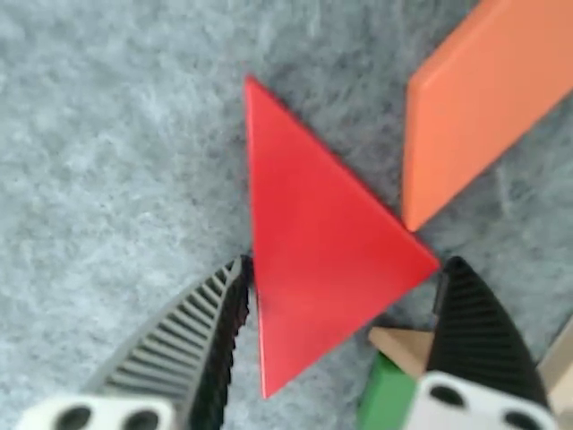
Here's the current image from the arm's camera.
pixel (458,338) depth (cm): 8.7
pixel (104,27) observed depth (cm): 9.1
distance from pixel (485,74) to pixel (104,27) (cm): 8.6
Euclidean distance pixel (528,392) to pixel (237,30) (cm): 9.3
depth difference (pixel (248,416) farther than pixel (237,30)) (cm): 6.5
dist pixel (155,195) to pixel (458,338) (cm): 8.2
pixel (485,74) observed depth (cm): 9.1
